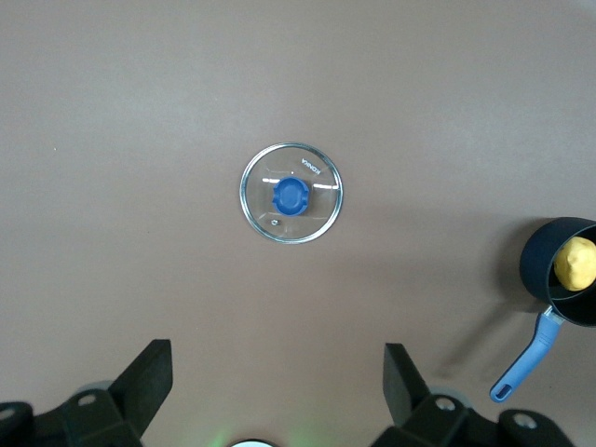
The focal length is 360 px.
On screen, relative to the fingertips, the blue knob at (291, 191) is higher.
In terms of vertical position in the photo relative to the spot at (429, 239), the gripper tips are further down.
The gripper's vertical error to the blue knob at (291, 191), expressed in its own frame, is 83 millimetres up.
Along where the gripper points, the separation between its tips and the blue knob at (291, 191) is 408 millimetres.
